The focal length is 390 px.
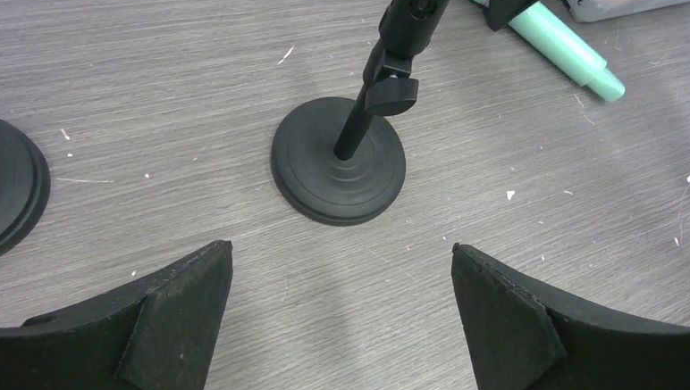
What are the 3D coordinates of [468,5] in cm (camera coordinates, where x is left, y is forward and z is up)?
(-13.5, 42.1, 20.6)

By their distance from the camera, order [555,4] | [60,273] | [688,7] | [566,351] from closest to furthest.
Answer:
[566,351] < [60,273] < [555,4] < [688,7]

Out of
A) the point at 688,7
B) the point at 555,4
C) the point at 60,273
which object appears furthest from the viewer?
the point at 688,7

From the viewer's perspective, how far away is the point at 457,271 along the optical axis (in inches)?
5.50

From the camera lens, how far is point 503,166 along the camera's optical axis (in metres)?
0.36

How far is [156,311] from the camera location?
0.09 meters

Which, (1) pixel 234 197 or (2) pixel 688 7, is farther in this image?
(2) pixel 688 7

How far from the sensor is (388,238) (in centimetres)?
31.2

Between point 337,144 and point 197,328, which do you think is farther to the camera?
point 337,144

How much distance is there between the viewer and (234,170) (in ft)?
1.00

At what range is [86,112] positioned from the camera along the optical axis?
295mm

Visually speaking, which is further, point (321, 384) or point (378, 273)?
point (378, 273)

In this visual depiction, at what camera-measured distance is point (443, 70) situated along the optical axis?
0.38 metres

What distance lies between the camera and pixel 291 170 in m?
0.30

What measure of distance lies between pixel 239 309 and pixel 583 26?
48.7 cm

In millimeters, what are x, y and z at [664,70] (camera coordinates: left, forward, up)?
(-382, 457, 148)

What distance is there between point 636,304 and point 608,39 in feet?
1.01

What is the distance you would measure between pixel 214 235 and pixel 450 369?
204 mm

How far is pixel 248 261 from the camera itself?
11.16 inches

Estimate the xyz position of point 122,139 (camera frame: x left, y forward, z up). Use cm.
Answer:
(16.9, 29.3, 4.2)

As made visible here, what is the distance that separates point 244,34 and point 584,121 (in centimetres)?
35.2

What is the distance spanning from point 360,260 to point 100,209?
0.19 metres

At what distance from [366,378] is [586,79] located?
0.37 meters
